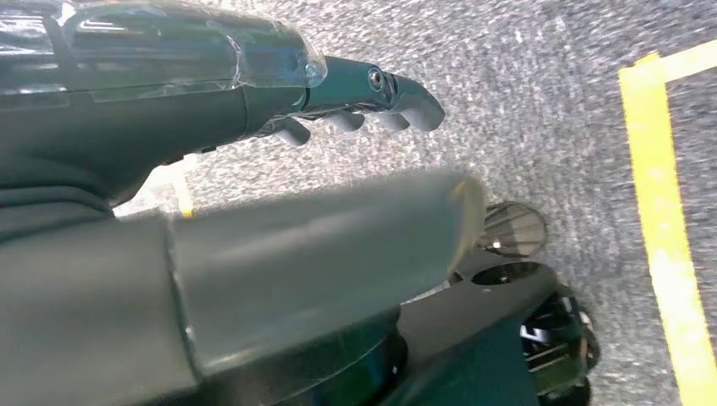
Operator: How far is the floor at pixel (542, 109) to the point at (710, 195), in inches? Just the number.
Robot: 9.7
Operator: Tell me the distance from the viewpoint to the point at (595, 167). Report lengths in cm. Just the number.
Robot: 54.5
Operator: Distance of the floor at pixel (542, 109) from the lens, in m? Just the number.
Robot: 0.562
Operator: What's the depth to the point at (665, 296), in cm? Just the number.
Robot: 53.7
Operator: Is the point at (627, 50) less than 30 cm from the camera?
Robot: no
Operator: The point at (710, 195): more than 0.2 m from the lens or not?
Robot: yes
